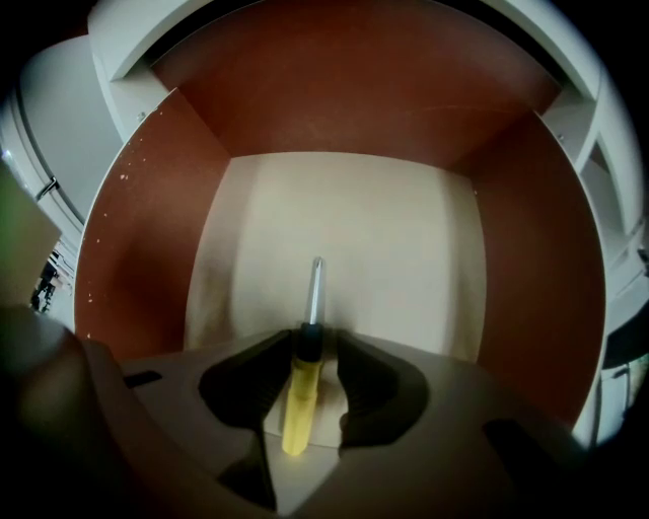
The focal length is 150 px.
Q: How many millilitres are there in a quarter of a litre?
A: There are 250 millilitres in a quarter of a litre.
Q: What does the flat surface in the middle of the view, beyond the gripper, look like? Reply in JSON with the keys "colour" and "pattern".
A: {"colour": "cream", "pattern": "plain"}
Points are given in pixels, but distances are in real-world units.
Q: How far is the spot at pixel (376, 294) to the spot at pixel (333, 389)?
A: 8 cm.
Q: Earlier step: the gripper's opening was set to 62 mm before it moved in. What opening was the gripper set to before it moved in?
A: 62 mm
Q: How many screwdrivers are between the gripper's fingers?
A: One screwdriver
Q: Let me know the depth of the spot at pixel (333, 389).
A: 10 cm.
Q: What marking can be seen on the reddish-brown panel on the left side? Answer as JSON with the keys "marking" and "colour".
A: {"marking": "small scattered specks", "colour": "white"}
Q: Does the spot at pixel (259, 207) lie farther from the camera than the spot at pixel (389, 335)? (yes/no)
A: Yes.
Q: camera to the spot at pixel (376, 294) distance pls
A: 11 cm.
